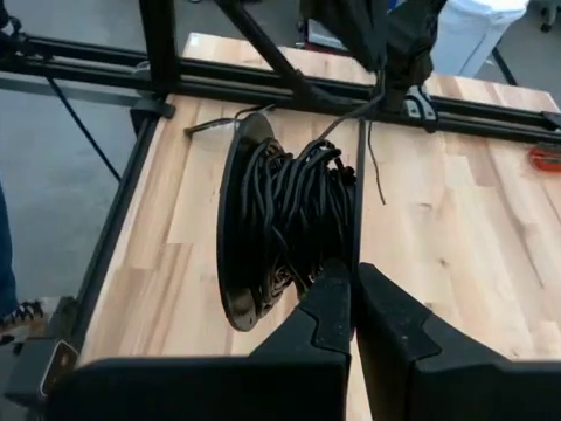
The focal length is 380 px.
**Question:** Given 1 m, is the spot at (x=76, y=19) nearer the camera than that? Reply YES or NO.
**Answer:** NO

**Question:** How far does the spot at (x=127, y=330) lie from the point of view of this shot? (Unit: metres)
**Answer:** 0.391 m

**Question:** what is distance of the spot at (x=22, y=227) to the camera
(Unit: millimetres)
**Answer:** 1297 mm

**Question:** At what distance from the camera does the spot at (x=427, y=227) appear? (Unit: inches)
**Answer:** 20.1 in

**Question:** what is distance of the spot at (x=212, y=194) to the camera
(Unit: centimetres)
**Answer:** 50.6 cm

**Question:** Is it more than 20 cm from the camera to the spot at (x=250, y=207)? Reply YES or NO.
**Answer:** NO

